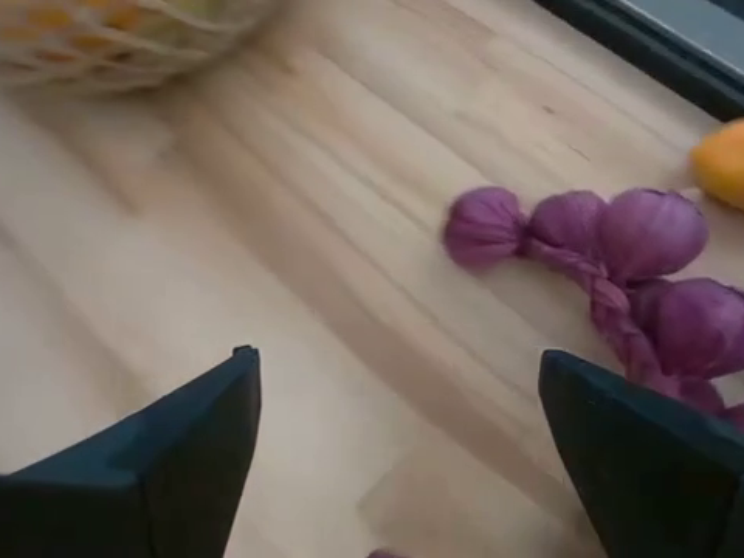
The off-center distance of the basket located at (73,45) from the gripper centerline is 6.7 inches left.
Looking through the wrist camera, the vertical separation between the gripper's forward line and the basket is 3.2 inches up.
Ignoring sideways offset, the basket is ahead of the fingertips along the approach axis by 8.3 inches.
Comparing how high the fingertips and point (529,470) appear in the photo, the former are higher.
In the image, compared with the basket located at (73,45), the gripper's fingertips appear lower.
